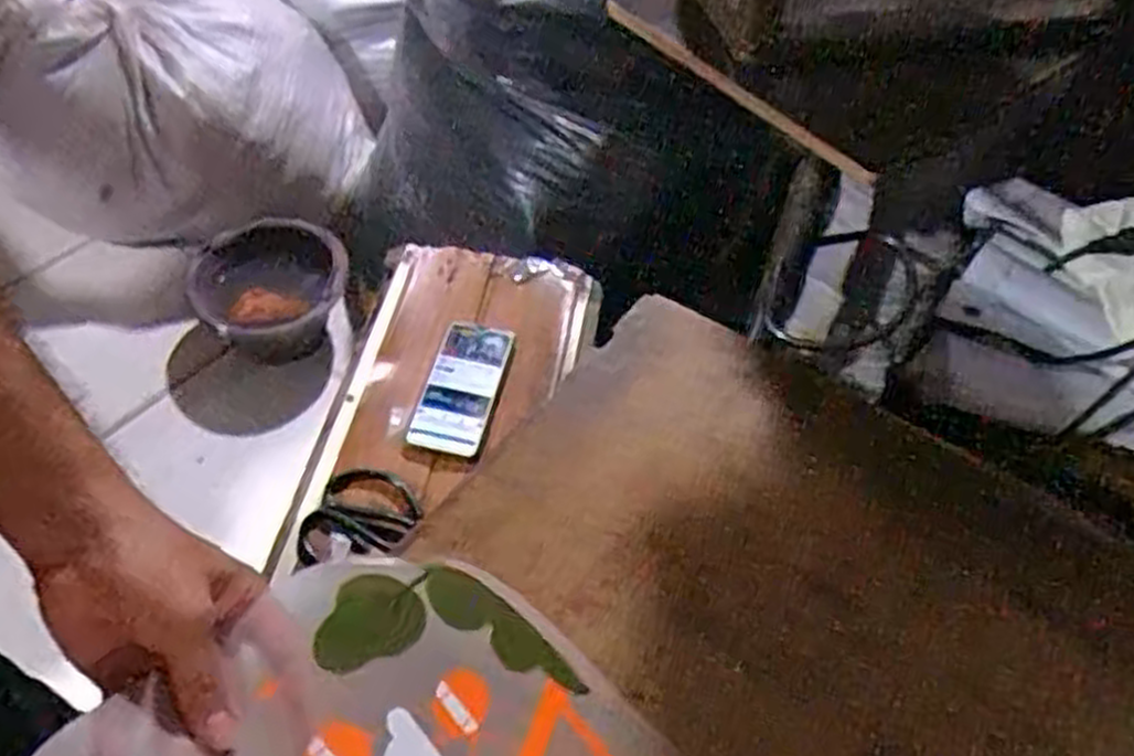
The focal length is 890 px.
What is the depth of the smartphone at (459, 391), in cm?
90.0
